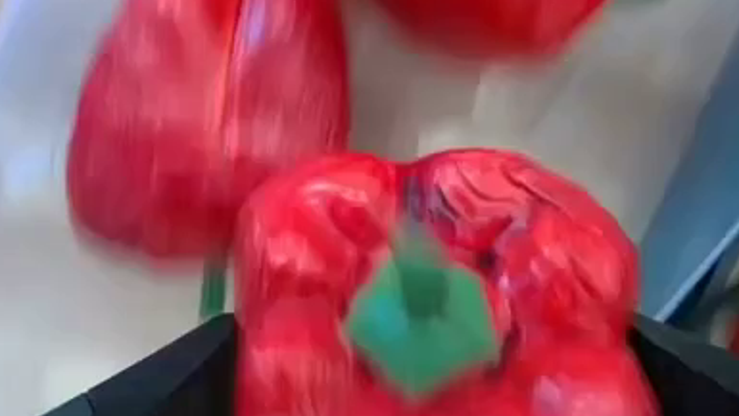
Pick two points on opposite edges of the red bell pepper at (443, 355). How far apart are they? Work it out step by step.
Real size ≈ 5.5 cm
Edges: (241, 362), (628, 349)
Apparent size = √((628 - 241)² + (362 - 349)²) = 387 px
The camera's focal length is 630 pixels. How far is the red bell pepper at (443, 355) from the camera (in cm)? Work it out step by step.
Depth = focal length · real size / apparent size = 630 · 5.5 / 387 = 9.0 cm
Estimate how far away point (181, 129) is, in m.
0.119
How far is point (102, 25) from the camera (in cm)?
16.9
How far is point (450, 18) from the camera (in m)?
0.126
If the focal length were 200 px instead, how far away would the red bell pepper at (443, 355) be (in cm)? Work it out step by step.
Depth = focal length · real size / apparent size = 200 · 5.5 / 387 = 2.8 cm
